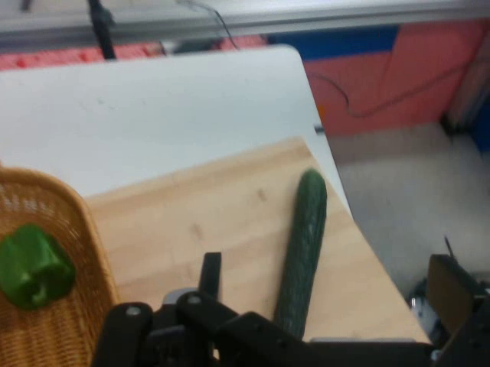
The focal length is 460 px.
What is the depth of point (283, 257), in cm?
54.9
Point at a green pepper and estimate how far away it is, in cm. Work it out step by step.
Location: (33, 267)
Endpoints: (8, 236), (54, 301)
Size in pixels = √((54 − 8)² + (301 − 236)²) = 80 px
True size ≈ 8.5 cm
Depth = focal length × true size ÷ size in pixels = 460 × 8.5 ÷ 80 = 48.9 cm
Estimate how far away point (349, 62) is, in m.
1.155
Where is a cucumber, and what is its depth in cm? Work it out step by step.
Location: (304, 245)
Endpoints: (286, 249), (319, 255)
Size in pixels = √((319 − 286)² + (255 − 249)²) = 34 px
True size ≈ 3.8 cm
Depth = focal length × true size ÷ size in pixels = 460 × 3.8 ÷ 34 = 51.4 cm
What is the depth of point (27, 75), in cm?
74.9
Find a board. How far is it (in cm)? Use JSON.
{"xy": [223, 222], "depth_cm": 57.8}
